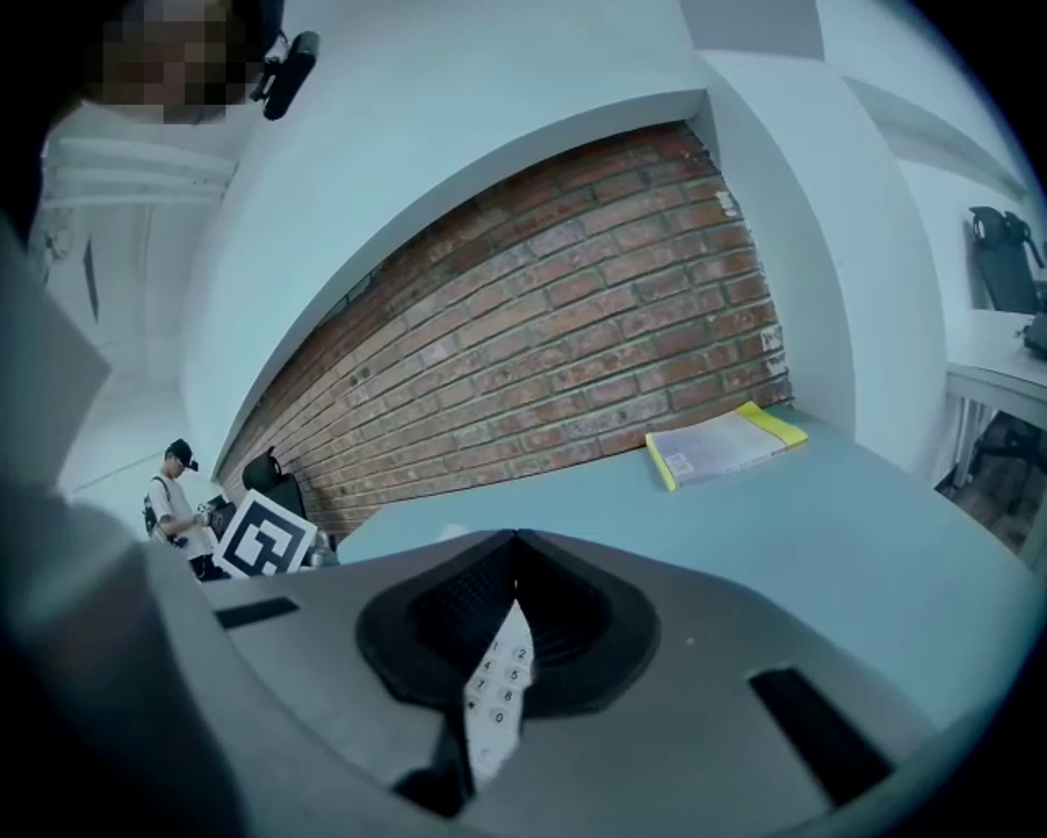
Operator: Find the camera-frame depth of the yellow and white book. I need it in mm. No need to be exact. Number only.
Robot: 352
